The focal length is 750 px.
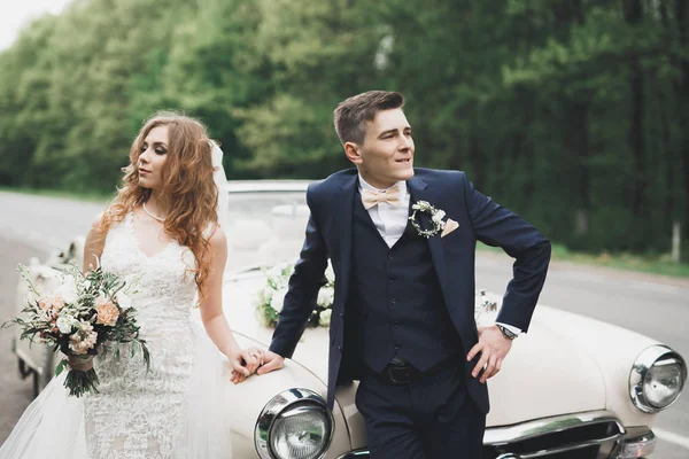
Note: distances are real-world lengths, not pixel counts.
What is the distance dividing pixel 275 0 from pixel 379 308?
3054 centimetres

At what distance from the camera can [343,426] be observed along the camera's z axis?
264cm

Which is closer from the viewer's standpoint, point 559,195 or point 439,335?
point 439,335

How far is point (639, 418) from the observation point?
3121mm

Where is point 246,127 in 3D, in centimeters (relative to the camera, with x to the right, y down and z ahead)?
(-422, -437, 3222)

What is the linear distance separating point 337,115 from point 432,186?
415 millimetres

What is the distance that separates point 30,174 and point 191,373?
60.4m

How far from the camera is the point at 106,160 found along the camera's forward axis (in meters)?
49.1

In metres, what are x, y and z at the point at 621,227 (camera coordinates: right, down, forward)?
(9.77, -0.06, 26.39)

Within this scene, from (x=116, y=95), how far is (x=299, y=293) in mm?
47869

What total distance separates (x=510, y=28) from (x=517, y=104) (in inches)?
186

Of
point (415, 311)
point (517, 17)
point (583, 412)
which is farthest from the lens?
point (517, 17)

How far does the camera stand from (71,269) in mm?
2621

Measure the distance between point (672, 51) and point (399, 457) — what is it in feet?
59.8

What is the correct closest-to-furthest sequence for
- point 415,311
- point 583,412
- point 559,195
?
1. point 415,311
2. point 583,412
3. point 559,195

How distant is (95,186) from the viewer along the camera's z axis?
5103 cm

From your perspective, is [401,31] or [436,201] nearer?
[436,201]

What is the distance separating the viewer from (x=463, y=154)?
107 ft

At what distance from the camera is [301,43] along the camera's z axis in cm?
3030

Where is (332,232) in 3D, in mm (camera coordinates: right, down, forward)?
(-42, 10, 2611)

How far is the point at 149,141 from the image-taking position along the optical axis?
2789 mm

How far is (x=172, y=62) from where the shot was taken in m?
36.9

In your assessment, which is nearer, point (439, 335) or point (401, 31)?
point (439, 335)
